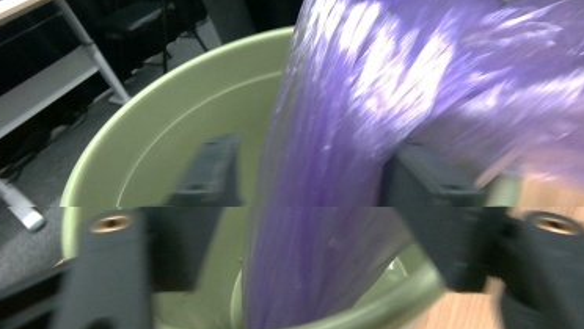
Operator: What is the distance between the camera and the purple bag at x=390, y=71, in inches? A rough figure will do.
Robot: Somewhere near 5 inches.
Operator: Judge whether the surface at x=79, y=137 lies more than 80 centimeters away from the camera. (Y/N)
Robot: Y
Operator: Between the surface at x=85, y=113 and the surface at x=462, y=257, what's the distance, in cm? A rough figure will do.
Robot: My estimate is 231 centimeters.
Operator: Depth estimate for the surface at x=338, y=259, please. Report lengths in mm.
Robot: Estimated at 126 millimeters.
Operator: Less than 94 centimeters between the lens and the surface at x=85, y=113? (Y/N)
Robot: N
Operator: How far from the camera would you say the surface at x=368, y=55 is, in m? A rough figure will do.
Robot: About 0.13 meters.
